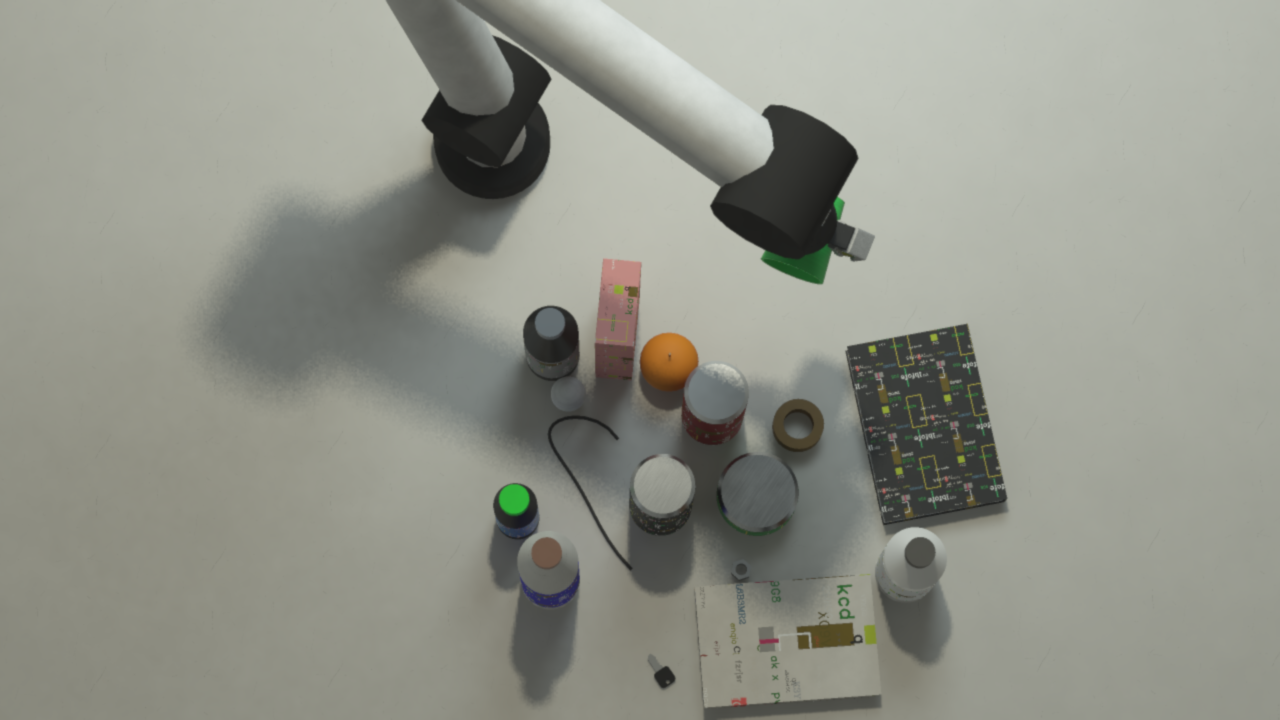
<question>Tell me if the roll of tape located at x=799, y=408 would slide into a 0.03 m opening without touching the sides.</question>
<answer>Nope.</answer>
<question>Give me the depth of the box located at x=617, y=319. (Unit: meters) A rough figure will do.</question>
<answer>Depth: 2.7 m.</answer>
